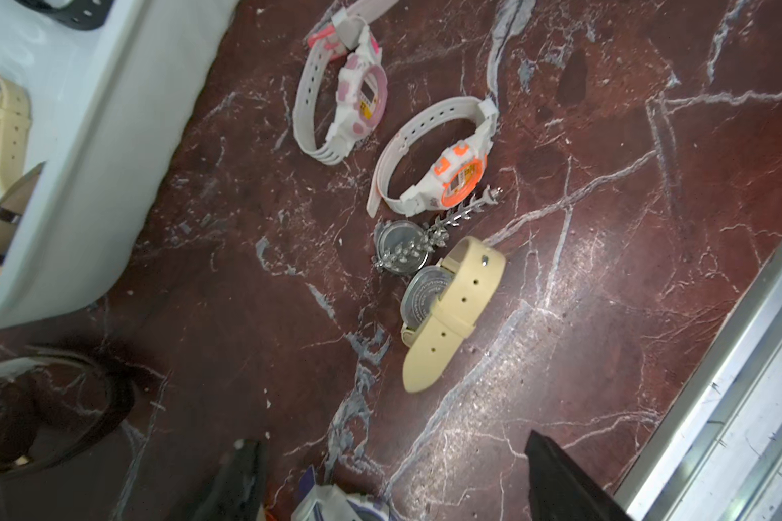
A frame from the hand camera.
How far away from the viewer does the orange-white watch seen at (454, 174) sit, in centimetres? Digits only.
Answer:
15.0
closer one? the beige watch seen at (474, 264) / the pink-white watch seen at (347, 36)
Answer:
beige watch
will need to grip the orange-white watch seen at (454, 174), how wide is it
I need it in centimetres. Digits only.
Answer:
4.9
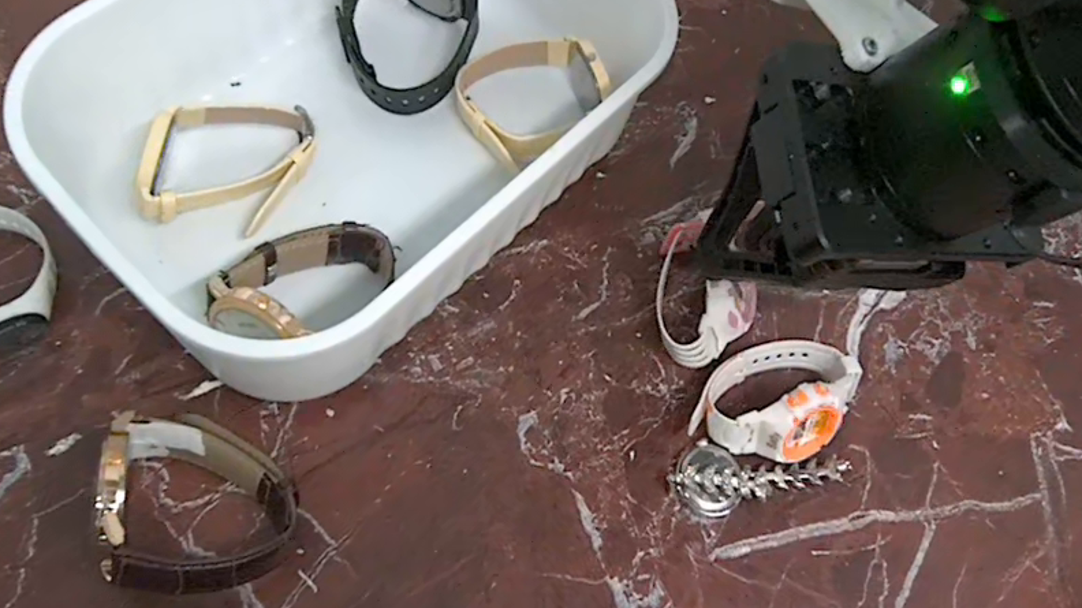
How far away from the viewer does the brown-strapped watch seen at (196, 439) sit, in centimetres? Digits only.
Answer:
31.8
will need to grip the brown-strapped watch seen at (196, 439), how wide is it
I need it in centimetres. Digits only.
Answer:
6.4
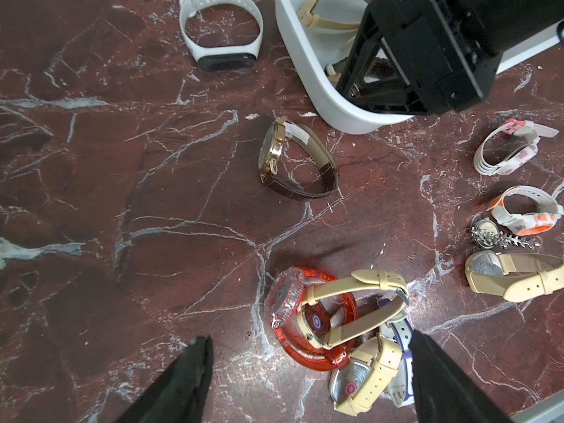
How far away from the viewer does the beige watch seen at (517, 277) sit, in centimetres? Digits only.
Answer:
20.7
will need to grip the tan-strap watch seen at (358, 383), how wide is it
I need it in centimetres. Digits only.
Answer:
3.0
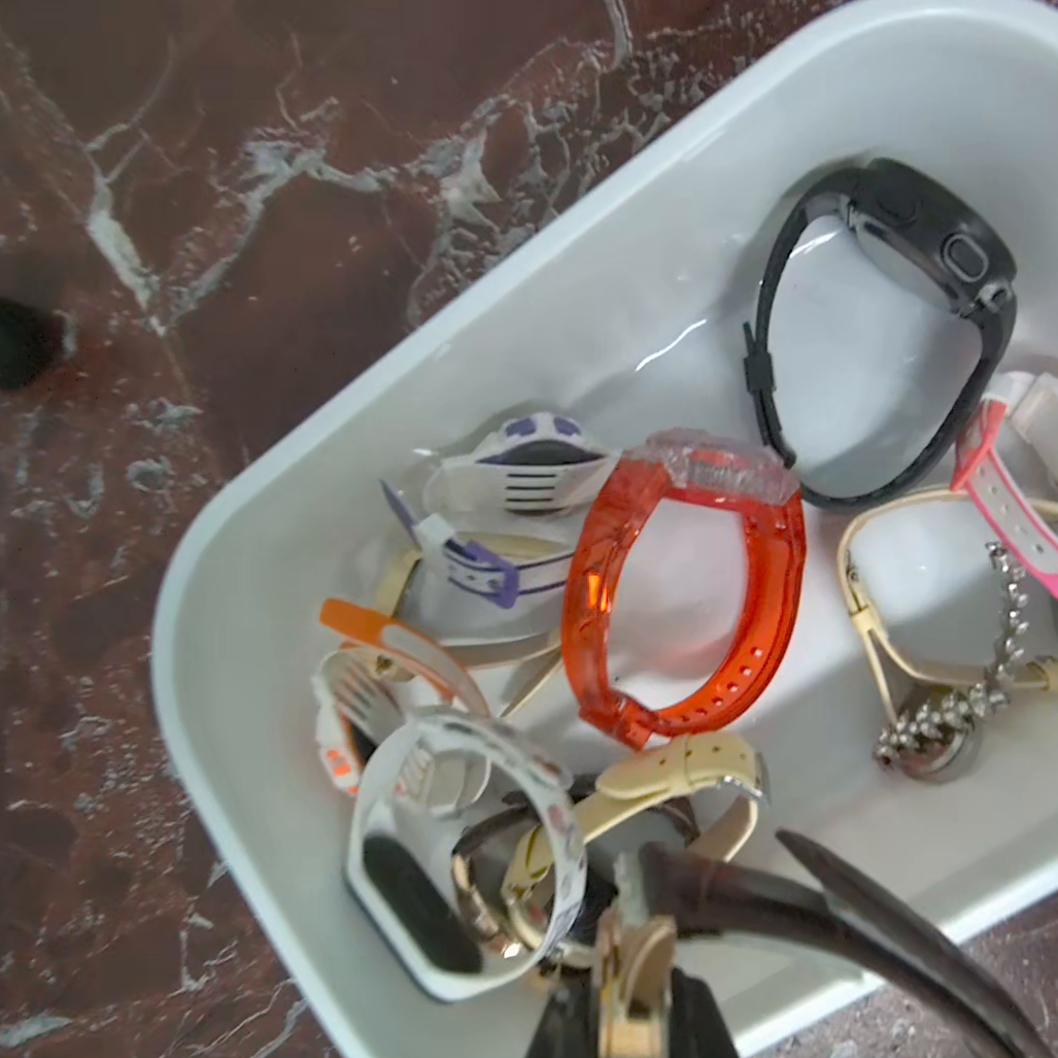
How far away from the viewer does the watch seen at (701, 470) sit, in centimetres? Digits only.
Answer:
16.5
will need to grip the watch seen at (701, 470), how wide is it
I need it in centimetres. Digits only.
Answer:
6.4
